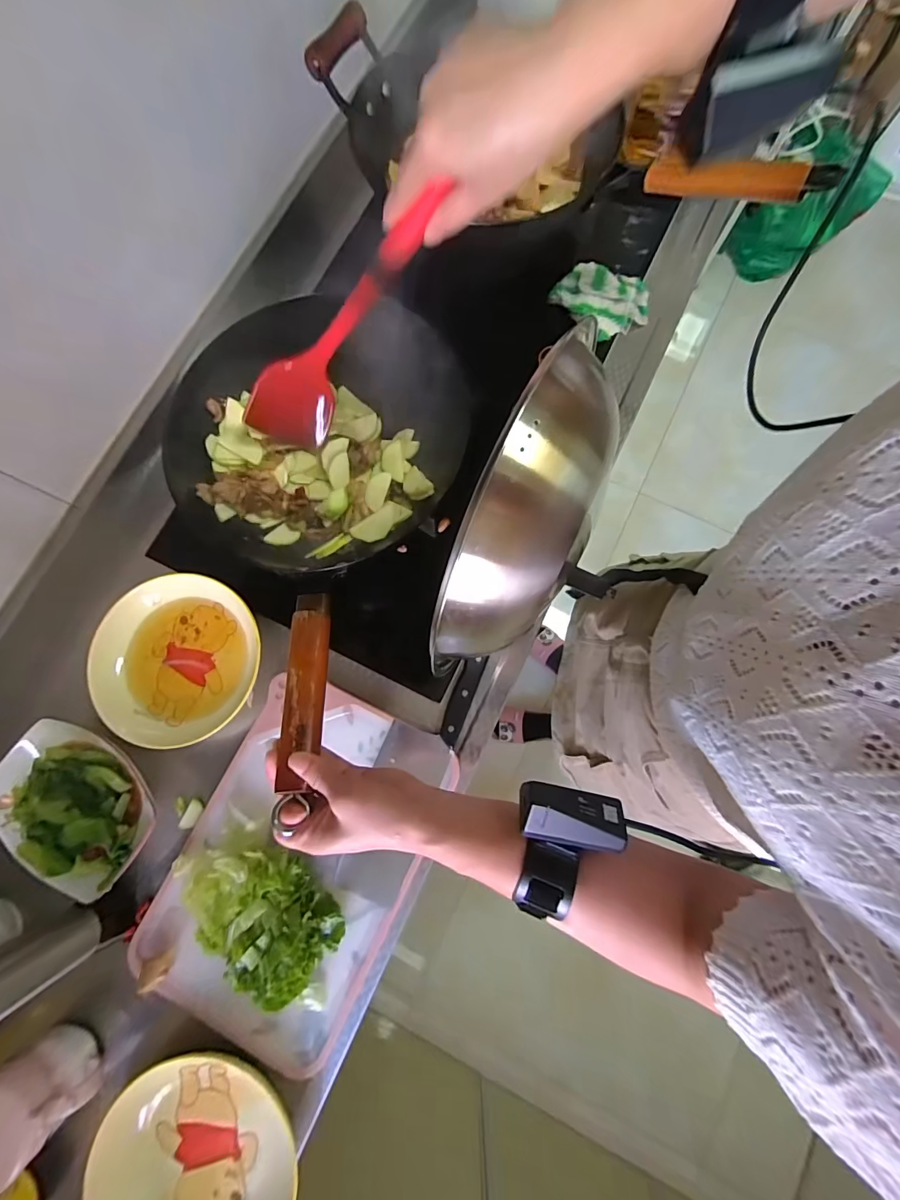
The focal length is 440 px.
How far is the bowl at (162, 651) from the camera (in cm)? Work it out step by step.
Opposite edges: (173, 573), (173, 750)
True size ≈ 21.3 cm
Apparent size = 750 − 573 = 177 px
Depth = focal length × true size / apparent size = 440 × 21.3 / 177 = 52.9 cm
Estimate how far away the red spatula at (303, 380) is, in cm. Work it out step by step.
Opposite edges: (439, 179), (302, 448)
True size ≈ 26.9 cm
Apparent size = √((439 − 302)² + (448 − 179)²) = 302 px
Depth = focal length × true size / apparent size = 440 × 26.9 / 302 = 39.2 cm
